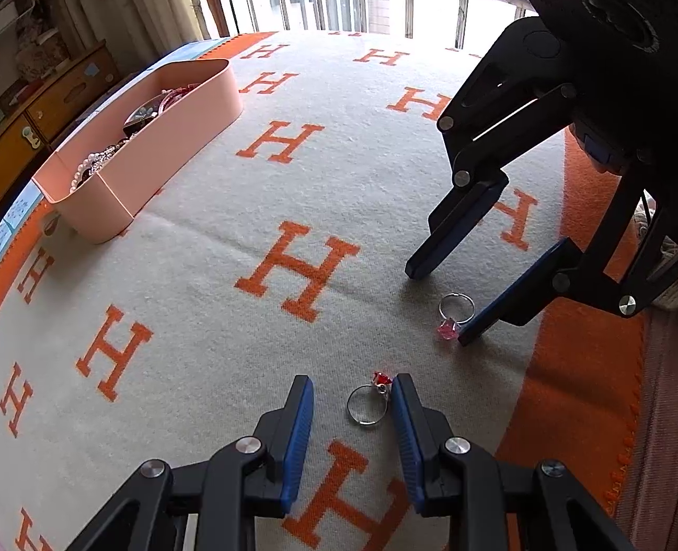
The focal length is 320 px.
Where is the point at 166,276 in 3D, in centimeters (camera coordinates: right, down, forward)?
(-9.7, -0.1, 16.2)

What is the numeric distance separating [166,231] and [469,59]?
34.3cm

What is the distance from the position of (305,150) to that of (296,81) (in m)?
0.12

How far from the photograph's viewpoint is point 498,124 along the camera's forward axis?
11.6 centimetres

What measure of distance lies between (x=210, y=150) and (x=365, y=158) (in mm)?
117

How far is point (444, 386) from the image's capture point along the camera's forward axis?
12.2 centimetres

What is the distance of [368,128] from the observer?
21.0 centimetres

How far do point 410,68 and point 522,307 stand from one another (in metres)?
0.26

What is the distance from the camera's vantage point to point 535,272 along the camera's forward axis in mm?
102

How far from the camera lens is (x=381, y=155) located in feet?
0.64

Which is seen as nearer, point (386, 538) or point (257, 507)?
point (257, 507)

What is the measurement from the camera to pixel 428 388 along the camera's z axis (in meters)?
0.12

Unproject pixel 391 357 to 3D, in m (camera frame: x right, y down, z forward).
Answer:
(0.022, 0.034, 0.131)

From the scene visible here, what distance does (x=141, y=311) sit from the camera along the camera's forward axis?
6.02 inches

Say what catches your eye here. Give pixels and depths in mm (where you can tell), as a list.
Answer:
- red stone [367, 405]: 121 mm
- pink organizer box [150, 159]: 184 mm
- pink ring [454, 313]
- cream blanket [203, 242]: 171 mm

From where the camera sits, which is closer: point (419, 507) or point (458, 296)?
point (419, 507)

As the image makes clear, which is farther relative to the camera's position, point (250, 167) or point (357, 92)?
point (357, 92)

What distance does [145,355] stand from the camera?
0.14 m
